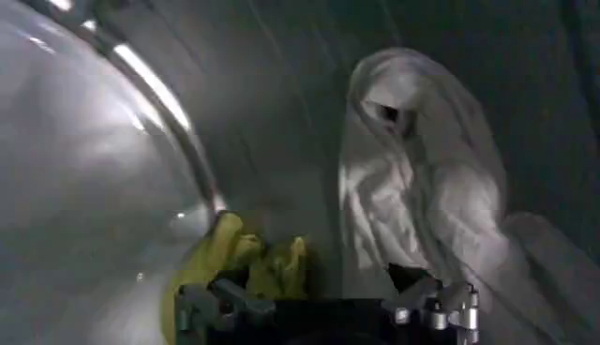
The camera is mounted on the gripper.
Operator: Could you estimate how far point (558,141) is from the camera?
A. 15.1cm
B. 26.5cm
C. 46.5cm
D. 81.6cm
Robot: B
